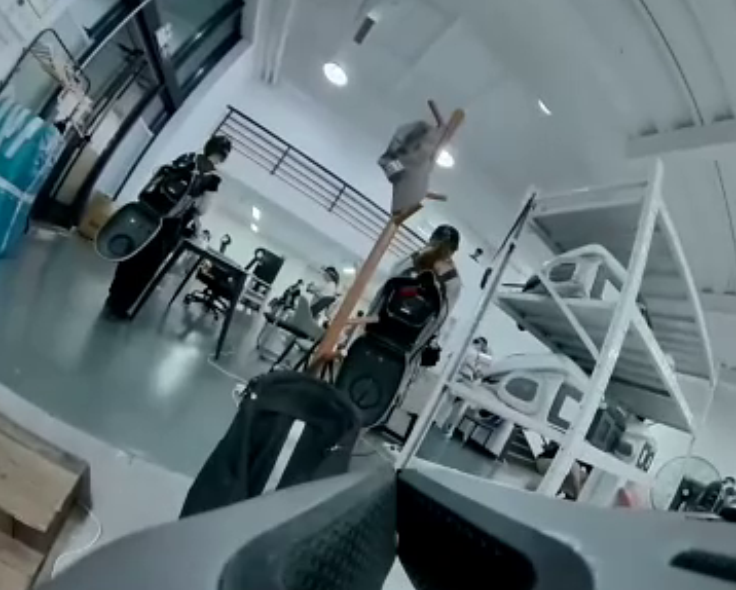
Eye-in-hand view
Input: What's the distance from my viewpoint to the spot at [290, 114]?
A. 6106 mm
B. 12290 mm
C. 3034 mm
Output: A
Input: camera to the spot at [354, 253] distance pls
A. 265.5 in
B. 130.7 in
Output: A
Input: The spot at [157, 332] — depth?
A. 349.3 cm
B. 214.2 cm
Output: B
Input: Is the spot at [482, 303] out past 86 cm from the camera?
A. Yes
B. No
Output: A
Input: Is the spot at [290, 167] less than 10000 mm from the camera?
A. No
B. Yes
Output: B
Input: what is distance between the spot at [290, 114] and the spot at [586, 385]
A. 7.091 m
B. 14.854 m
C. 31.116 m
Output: A
